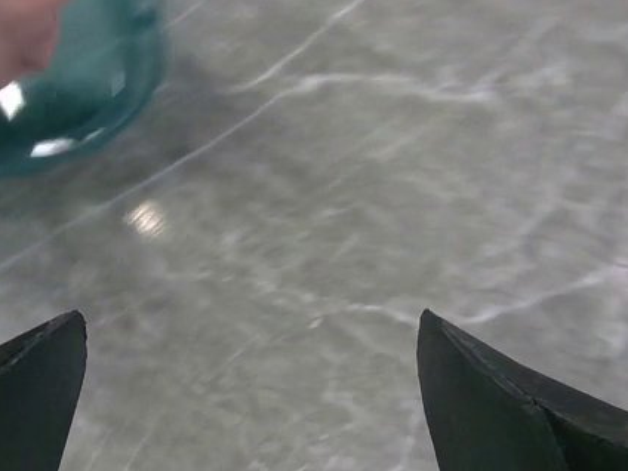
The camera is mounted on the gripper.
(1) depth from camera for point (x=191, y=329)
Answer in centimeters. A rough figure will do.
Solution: 41
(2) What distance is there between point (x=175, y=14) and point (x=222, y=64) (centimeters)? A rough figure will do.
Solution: 6
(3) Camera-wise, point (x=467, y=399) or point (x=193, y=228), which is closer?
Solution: point (x=467, y=399)
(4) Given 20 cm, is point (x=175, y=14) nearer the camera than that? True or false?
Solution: false
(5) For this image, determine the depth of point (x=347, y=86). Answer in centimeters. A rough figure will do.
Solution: 46
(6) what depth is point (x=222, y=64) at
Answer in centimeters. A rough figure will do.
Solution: 45
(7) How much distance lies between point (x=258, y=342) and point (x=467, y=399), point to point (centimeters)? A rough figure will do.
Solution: 31
